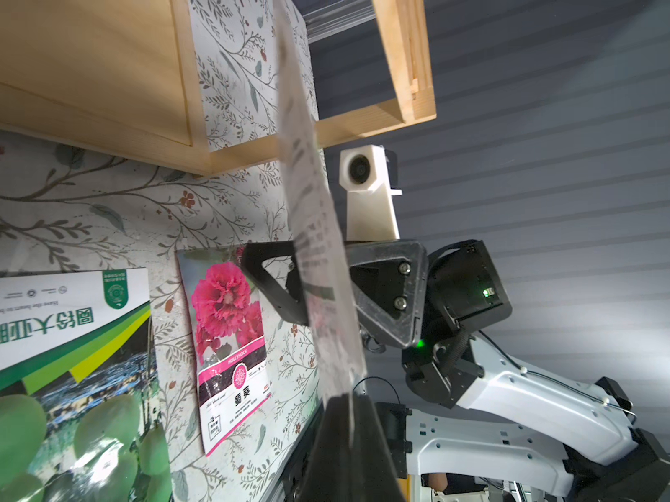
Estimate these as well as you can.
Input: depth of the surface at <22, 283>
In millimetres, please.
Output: Approximately 157 millimetres.
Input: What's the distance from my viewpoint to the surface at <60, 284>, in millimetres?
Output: Approximately 173 millimetres.
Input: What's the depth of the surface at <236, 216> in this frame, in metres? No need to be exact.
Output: Approximately 0.33 metres.
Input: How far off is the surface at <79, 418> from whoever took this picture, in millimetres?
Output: Approximately 173 millimetres.
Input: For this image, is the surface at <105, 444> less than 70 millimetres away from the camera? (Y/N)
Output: N.
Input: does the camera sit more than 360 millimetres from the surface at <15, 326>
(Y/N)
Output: N.
